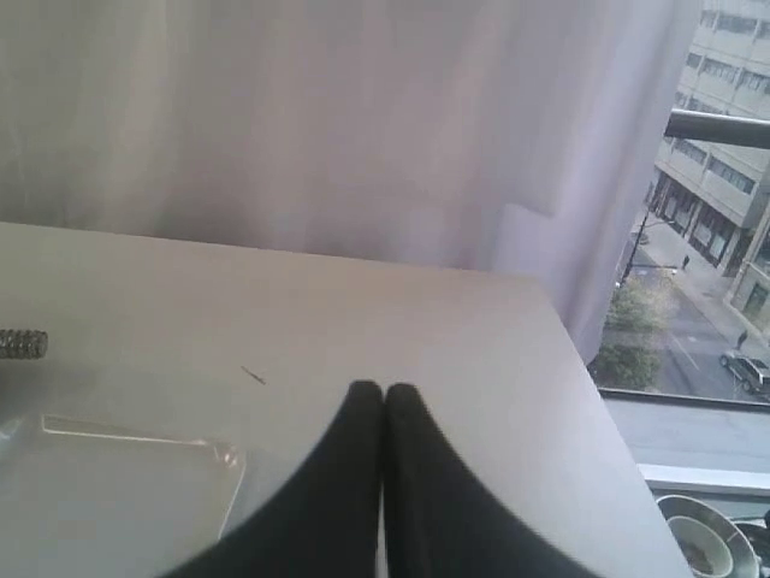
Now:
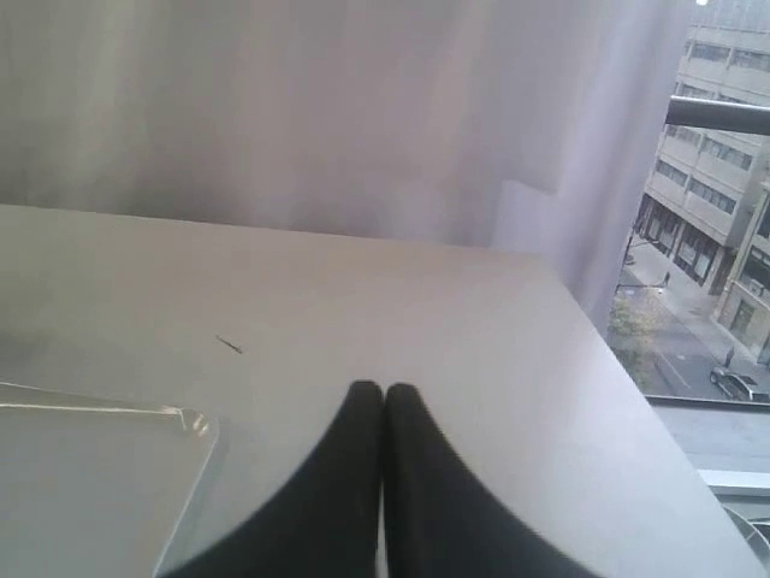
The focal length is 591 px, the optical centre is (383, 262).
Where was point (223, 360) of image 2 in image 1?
[246, 391]
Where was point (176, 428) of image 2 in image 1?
[209, 459]
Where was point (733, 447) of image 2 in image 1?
[736, 430]
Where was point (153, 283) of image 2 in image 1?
[184, 311]
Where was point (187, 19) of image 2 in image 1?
[209, 59]
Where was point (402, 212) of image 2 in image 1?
[410, 231]
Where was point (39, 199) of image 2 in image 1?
[78, 219]
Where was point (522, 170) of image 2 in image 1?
[523, 193]
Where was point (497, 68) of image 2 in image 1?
[499, 100]
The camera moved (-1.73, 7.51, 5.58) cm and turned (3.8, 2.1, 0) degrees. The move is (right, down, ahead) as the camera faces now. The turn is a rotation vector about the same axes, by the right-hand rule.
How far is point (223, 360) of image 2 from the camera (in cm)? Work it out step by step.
Match in image 1: (246, 391)
Lens distortion: small
Corrected for the turn = (246, 391) rotated by (-3.8, -2.1, 0) degrees = (220, 434)
Parallax in y = 434 - 360 = 74 px
Pixels from centre = 434 - 262 = 172 px
Depth = (focal length · move down - pixels from centre · move ahead) / parallax = (591 · 7.51 - 172 · 5.58) / 74 = (4438.41 - 959.76) / 74 = 3478.65 / 74 = 47.0 cm
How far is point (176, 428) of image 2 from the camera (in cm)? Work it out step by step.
Match in image 1: (209, 459)
Lens distortion: small
Corrected for the turn = (209, 459) rotated by (-3.8, -2.1, 0) degrees = (180, 506)
Parallax in y = 506 - 428 = 78 px
Pixels from centre = 506 - 262 = 244 px
Depth = (focal length · move down - pixels from centre · move ahead) / parallax = (591 · 7.51 - 244 · 5.58) / 78 = (4438.41 - 1361.52) / 78 = 3076.89 / 78 = 39.4 cm
